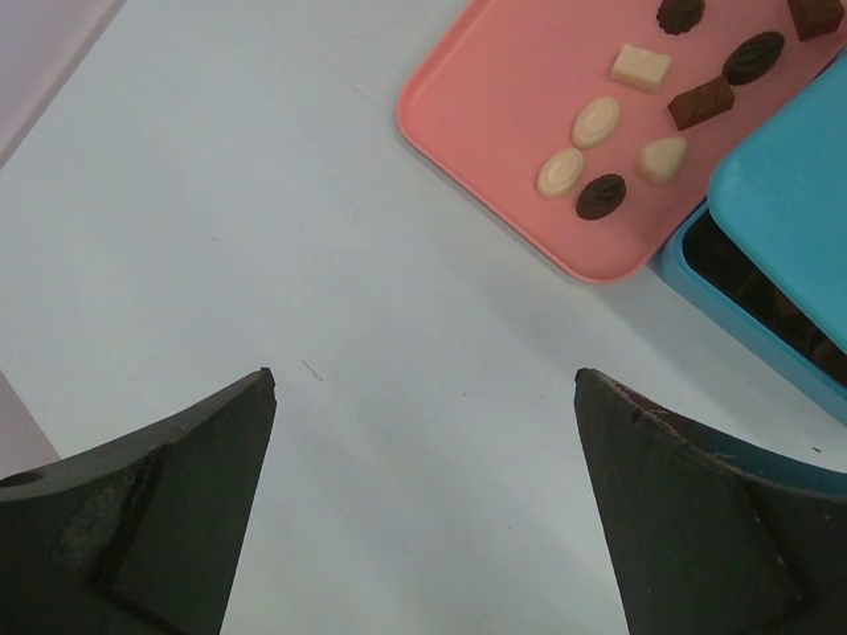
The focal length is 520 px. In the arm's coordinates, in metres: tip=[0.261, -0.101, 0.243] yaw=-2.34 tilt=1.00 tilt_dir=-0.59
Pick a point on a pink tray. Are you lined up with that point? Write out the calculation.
Pink tray: pixel (490, 106)
Where the gripper would land if it went straight down: (515, 373)
Error right in the image: about -0.012 m
Error up in the image: about 0.197 m
Image right, in the arm's axes = (cos(yaw), sin(yaw)) = (cos(-2.34), sin(-2.34)) = (-0.696, -0.718)
Image up, in the arm's axes = (-sin(yaw), cos(yaw)) = (0.718, -0.696)
Move = error right * image right + error up * image up = -0.012 * (-0.696, -0.718) + 0.197 * (0.718, -0.696) = (0.150, -0.128) m
Goal = tip + move = (0.261, -0.101) + (0.150, -0.128) = (0.411, -0.229) m
Distance to move = sqrt(0.150^2 + (-0.128)^2) = 0.197 m
Lined up (within 0.02 m)? 0.197 >= 0.02, so no
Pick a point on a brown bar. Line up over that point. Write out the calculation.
Brown bar: pixel (704, 102)
Where the gripper would land if it went straight down: (515, 373)
Error right in the image: about 0.129 m
Error up in the image: about 0.174 m
Image right, in the arm's axes = (cos(yaw), sin(yaw)) = (cos(-2.34), sin(-2.34)) = (-0.696, -0.718)
Image up, in the arm's axes = (-sin(yaw), cos(yaw)) = (0.718, -0.696)
Move = error right * image right + error up * image up = 0.129 * (-0.696, -0.718) + 0.174 * (0.718, -0.696) = (0.035, -0.214) m
Goal = tip + move = (0.261, -0.101) + (0.035, -0.214) = (0.296, -0.315) m
Distance to move = sqrt(0.035^2 + (-0.214)^2) = 0.217 m
Lined up already (within 0.02 m)? 0.217 >= 0.02, so no
